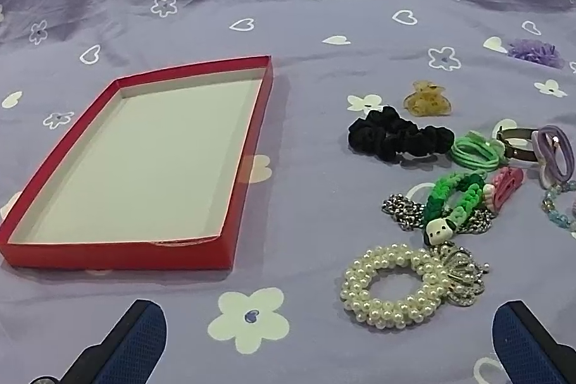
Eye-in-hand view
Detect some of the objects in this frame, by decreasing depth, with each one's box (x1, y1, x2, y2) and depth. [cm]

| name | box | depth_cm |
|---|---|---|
| purple scrunchie | [507, 39, 565, 69] | 45.7 |
| yellow hair claw clip | [403, 80, 451, 116] | 36.7 |
| green hair tie | [449, 131, 506, 173] | 33.4 |
| black scrunchie | [348, 106, 454, 163] | 32.3 |
| purple hair tie | [531, 125, 575, 183] | 29.0 |
| green hair tie | [423, 173, 484, 226] | 28.1 |
| pink hair tie | [485, 166, 524, 214] | 28.1 |
| colorful beaded bracelet | [423, 173, 485, 246] | 23.8 |
| pearl hair tie | [340, 242, 489, 330] | 22.1 |

